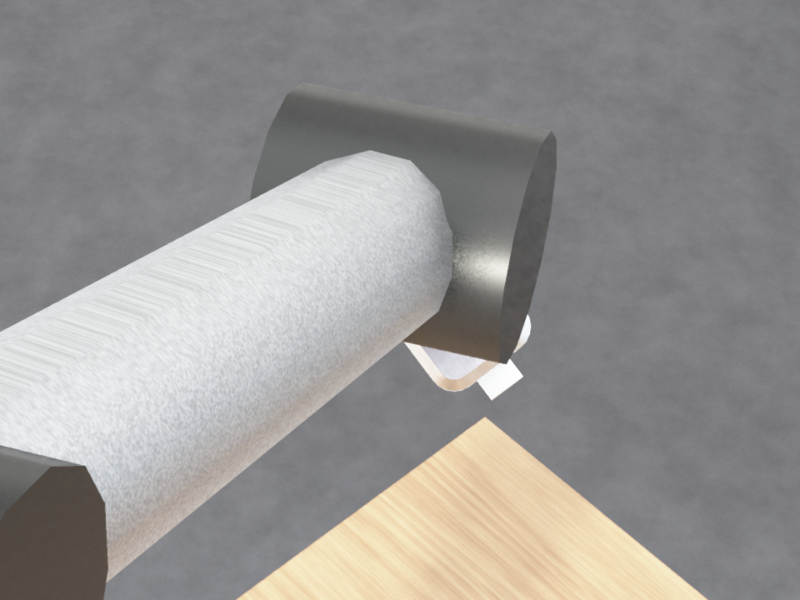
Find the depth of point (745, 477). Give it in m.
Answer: 2.27
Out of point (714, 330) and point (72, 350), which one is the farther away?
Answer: point (714, 330)
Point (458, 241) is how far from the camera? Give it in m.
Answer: 0.56
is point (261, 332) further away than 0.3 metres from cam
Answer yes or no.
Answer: Yes.
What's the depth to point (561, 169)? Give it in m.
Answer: 2.66
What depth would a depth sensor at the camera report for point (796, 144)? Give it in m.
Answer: 2.69
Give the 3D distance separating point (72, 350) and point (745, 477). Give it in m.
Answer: 1.96
